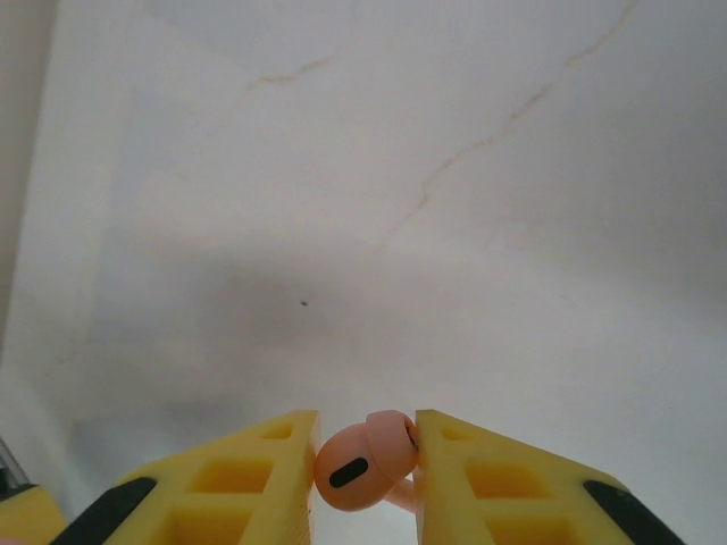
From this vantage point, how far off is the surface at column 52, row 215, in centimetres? 48.3 centimetres
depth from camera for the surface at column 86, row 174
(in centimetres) 43.7 centimetres
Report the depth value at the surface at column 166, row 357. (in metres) 0.327 metres
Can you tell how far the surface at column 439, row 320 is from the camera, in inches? 7.8 inches
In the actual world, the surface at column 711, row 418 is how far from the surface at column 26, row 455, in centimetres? 60.3 centimetres
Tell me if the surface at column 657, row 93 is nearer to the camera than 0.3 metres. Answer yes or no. yes
